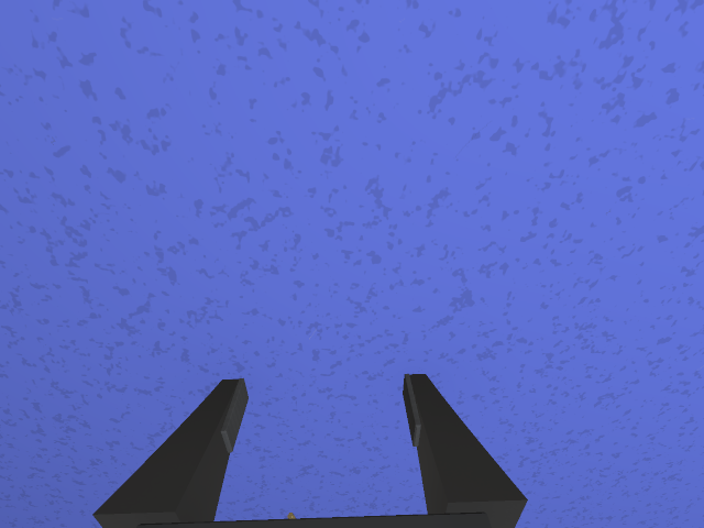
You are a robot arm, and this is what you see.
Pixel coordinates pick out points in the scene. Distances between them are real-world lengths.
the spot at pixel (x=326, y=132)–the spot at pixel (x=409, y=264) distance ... 4.9 cm
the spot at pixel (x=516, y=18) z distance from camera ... 7.7 cm
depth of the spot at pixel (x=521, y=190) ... 9.7 cm
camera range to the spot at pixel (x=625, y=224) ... 10.4 cm
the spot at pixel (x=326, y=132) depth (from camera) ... 8.8 cm
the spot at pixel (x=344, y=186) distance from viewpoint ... 9.5 cm
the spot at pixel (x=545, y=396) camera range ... 14.1 cm
